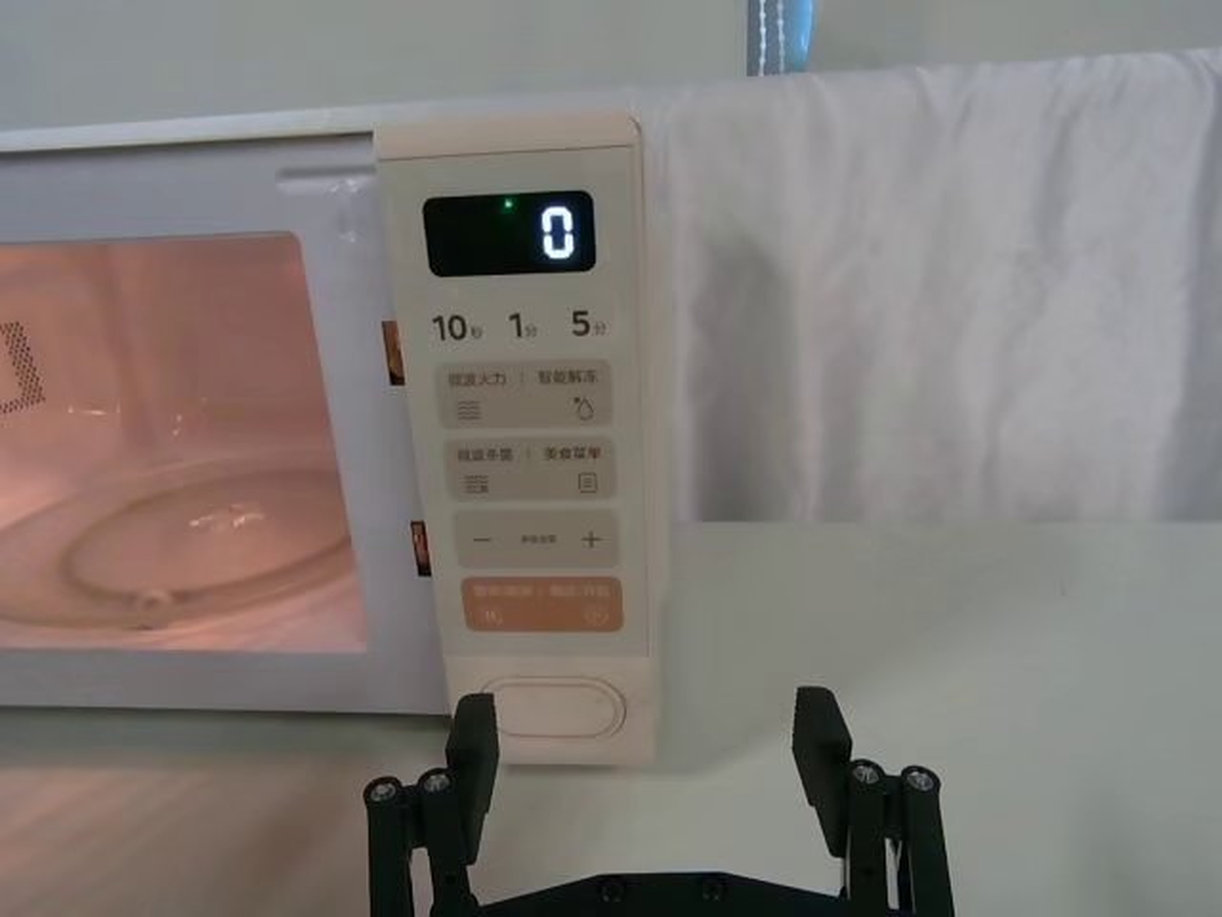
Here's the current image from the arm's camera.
[request] What would you say the width of the black display is, in m?
[reply] 0.024 m.
[request] Depth reading at the control panel, in m?
[reply] 0.250 m.
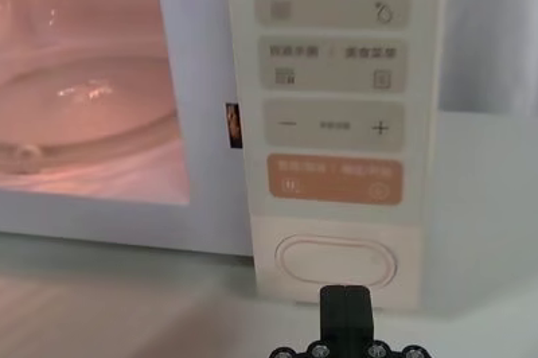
[request] Depth reading at the oval button, in m?
[reply] 0.251 m.
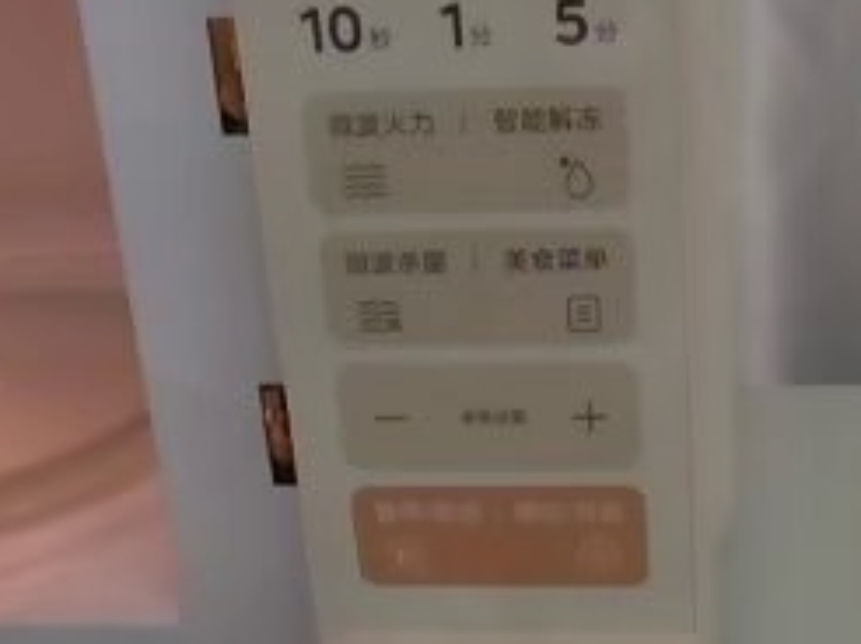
[request] Depth reading at the orange key, in m?
[reply] 0.275 m.
